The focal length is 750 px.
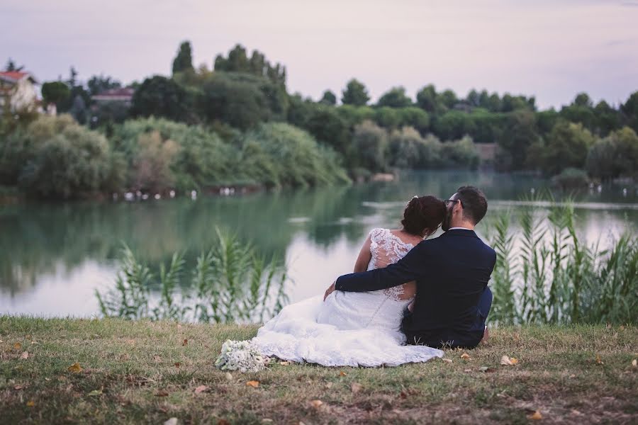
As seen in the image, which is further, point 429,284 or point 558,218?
point 558,218

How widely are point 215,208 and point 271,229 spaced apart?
666cm

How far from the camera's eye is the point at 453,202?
13.5ft

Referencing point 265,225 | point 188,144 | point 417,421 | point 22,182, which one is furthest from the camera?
point 188,144

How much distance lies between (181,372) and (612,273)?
4979 mm

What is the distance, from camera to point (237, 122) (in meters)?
43.4

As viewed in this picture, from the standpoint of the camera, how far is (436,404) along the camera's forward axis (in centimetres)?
309

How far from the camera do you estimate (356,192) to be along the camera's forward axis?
36.5m

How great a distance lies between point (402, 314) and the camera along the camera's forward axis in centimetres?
432

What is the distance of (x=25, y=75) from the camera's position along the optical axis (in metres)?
48.3

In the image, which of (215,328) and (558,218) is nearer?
(215,328)

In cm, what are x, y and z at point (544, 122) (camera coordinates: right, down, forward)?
(1777, -711, 5931)

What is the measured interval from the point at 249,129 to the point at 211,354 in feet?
129

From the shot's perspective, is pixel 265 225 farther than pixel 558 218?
Yes

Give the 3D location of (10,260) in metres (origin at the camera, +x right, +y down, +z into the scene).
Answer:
(-6.46, 1.00, 15.77)

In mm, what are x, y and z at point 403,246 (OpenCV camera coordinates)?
(471, 191, 4191)

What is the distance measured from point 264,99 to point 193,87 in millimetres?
4382

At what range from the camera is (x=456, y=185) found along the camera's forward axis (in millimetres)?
38531

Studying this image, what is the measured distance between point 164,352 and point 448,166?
56.9 metres

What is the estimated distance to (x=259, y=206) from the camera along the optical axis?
28438mm

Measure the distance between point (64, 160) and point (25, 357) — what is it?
24589mm

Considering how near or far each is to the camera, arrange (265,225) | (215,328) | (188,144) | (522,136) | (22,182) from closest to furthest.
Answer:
(215,328), (265,225), (22,182), (188,144), (522,136)

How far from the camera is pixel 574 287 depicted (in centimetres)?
717
